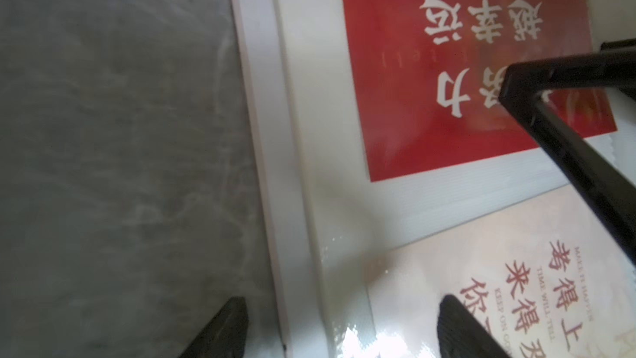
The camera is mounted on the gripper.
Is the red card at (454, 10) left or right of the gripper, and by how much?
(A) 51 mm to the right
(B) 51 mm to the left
A
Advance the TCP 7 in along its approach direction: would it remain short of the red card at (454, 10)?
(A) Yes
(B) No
B
